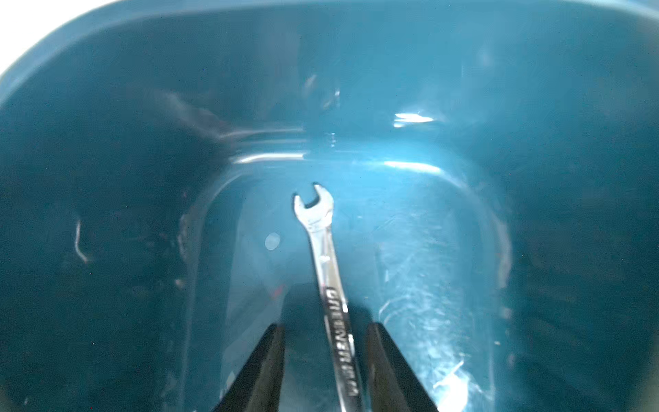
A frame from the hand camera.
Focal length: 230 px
end effector to the small chromed wrench @ (x=314, y=216) axial: 1 inch
